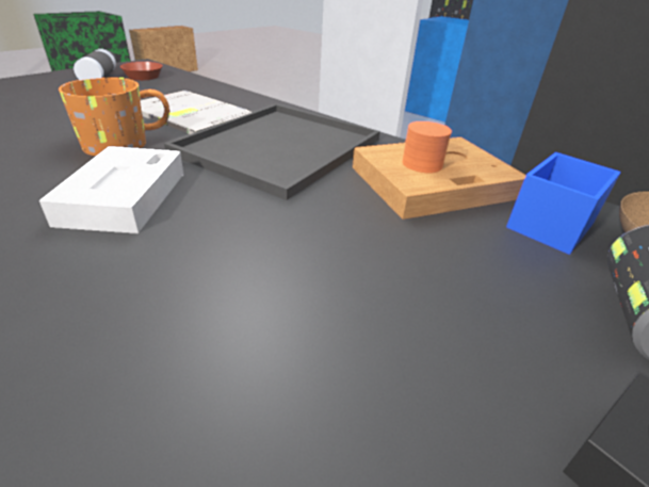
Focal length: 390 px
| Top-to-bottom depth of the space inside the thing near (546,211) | 6.4 cm |
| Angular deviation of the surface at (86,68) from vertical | 0° |
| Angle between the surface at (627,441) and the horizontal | 0° |
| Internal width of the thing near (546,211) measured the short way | 6.2 cm |
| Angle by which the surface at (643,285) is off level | 66° |
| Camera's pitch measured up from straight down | 54° |
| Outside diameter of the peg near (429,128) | 5.4 cm |
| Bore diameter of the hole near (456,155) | 3.2 cm |
